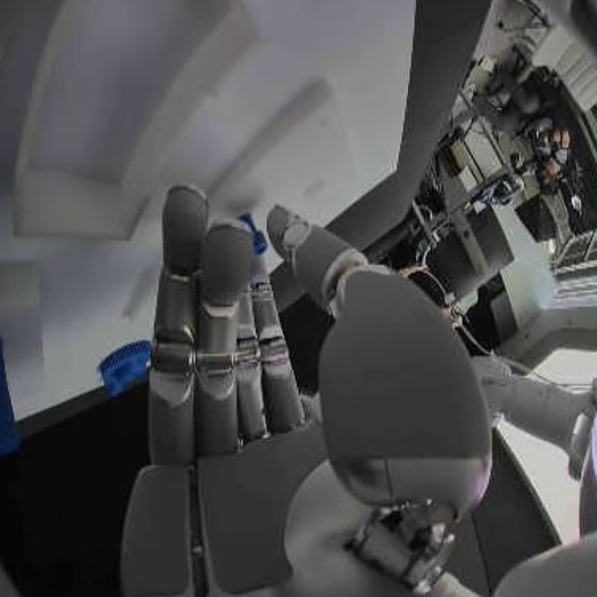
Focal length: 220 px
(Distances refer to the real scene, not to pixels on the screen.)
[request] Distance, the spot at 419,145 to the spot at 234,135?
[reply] 20.4 cm
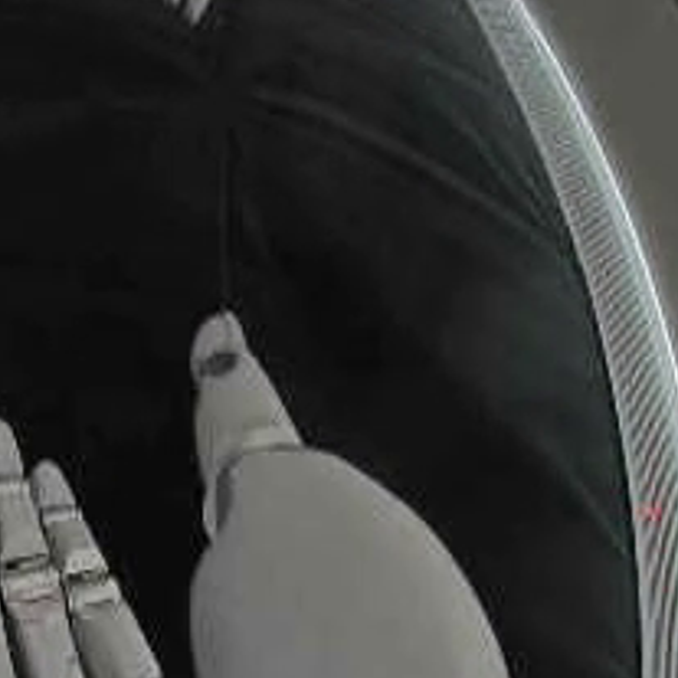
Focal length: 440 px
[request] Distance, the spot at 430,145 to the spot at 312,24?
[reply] 46.2 cm
